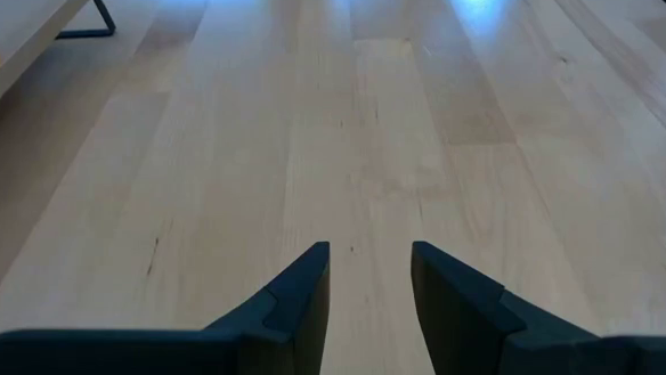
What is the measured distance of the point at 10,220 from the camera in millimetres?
204

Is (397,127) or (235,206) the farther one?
(397,127)

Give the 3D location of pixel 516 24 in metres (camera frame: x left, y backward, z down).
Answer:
(-0.154, -0.309, -0.137)

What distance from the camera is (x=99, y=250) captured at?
0.621 ft

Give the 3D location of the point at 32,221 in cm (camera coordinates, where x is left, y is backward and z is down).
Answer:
(16.6, -20.3, 1.9)

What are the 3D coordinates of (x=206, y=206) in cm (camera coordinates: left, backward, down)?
(6.9, -20.4, 1.1)

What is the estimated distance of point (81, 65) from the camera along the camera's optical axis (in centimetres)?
30.1

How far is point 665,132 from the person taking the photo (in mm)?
223

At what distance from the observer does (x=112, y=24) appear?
1.082 ft

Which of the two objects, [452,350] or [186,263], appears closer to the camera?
[452,350]

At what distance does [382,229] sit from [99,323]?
0.139 metres

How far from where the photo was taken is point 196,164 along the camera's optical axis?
22.5 centimetres

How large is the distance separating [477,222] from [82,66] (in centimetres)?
32.1

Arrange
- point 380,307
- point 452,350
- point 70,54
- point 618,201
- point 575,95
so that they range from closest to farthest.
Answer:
point 452,350 → point 380,307 → point 618,201 → point 575,95 → point 70,54

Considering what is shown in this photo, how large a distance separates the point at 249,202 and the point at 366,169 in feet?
0.228

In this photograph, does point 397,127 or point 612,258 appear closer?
point 612,258

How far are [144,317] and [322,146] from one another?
5.19 inches

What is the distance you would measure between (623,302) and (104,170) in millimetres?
282

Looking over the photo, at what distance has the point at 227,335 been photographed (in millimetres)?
35

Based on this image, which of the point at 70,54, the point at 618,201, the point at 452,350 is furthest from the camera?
the point at 70,54

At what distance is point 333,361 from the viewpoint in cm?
15.0

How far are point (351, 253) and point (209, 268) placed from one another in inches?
2.76

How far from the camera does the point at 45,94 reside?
0.913ft
